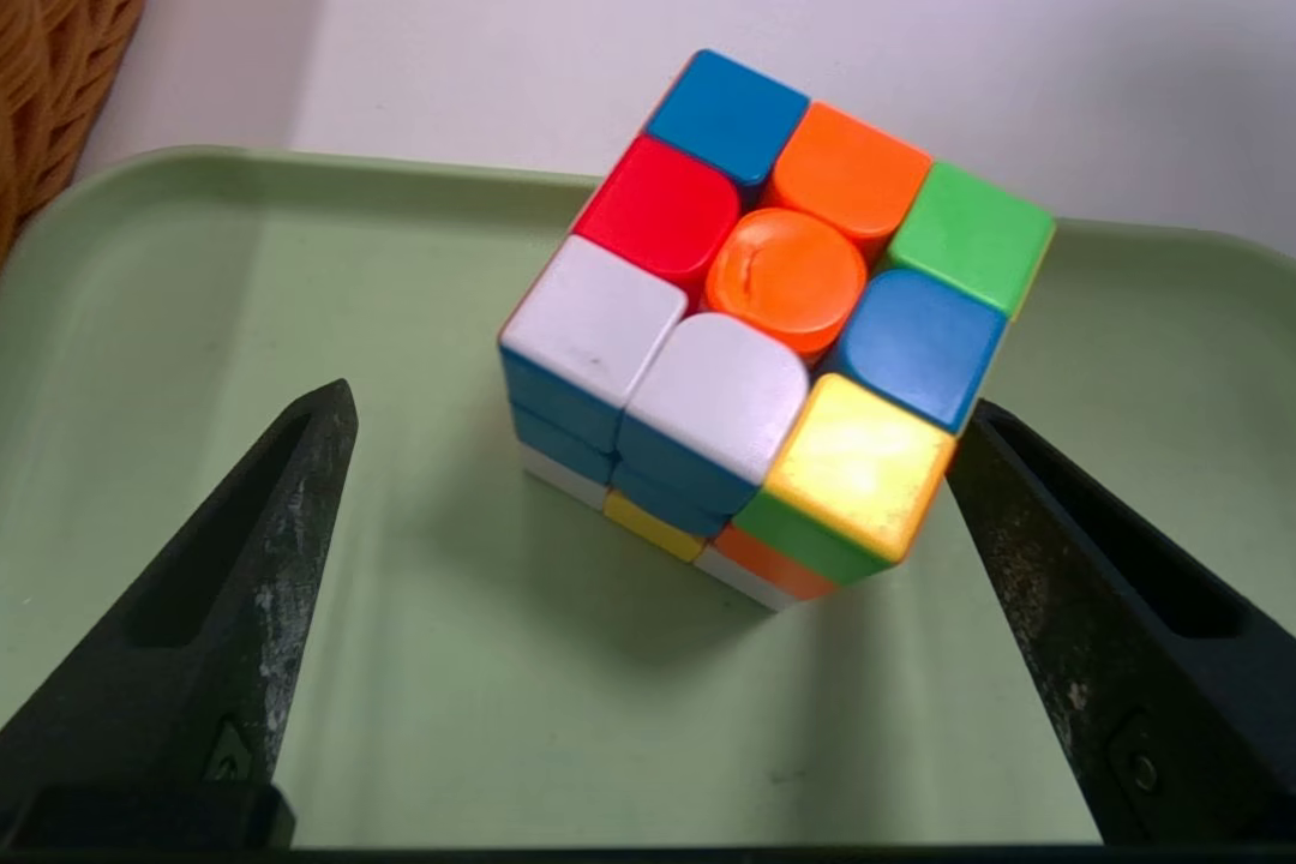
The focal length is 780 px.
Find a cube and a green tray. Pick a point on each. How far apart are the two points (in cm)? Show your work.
Cube: pixel (841, 256), depth ≈ 10.3 cm
Green tray: pixel (553, 697), depth ≈ 13.8 cm
Gap across the image ≈ 8.1 cm
Depth gap = 13.8 - 10.3 = 3.5 cm
Total distance = √(gap across the image² + depth gap²) = √(8.1² + 3.5²) = 8.8 cm
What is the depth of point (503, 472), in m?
0.151
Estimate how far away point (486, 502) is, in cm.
14.9
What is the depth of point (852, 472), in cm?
9.4
